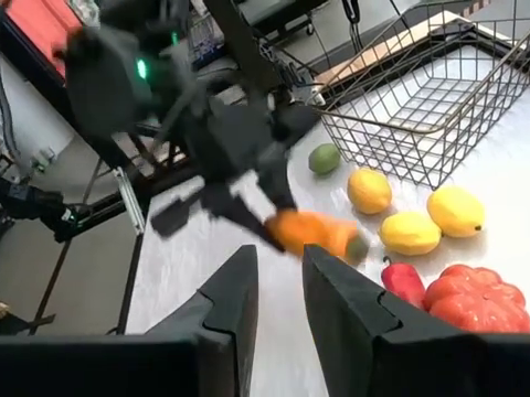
**Question:** How much do the fingers need to go left or right to get in line with the yellow lemon at column 410, row 233, in centimetres? Roughly is fine. Format: JSON Use signs: + is right.
**Answer:** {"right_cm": 18}

**Question:** Can you tell me how I should move the hand, sideways, vertically and forward or back, to get to the ribbed red tomato, in centimetres? Roughly is fine. Format: JSON Positive means right and up and forward.
**Answer:** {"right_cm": 19, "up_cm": -13, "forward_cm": 16}

**Question:** How far should I advance the hand so its fingertips are level with the yellow lemon at column 410, row 233, in centimetres? Roughly is fine. Format: JSON
**Answer:** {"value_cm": 27}

